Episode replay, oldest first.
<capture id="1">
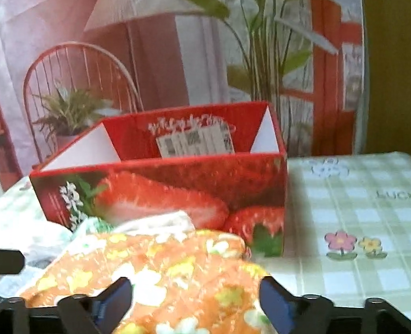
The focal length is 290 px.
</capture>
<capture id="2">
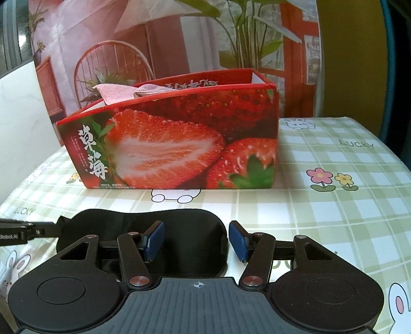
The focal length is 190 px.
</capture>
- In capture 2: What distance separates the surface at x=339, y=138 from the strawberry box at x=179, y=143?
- 33.9 centimeters
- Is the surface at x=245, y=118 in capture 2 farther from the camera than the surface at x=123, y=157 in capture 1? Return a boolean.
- false
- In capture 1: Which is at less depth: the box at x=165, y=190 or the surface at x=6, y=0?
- the box at x=165, y=190
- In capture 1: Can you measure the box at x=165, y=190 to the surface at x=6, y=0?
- 85.7 centimeters
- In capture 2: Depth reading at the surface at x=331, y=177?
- 22.8 centimeters
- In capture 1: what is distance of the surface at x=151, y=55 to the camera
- 63.4 centimeters
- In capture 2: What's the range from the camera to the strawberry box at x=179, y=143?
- 22.0 centimeters
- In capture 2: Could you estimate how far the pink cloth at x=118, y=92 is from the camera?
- 34.6 centimeters
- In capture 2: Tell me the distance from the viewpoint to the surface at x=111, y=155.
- 25.0 centimeters
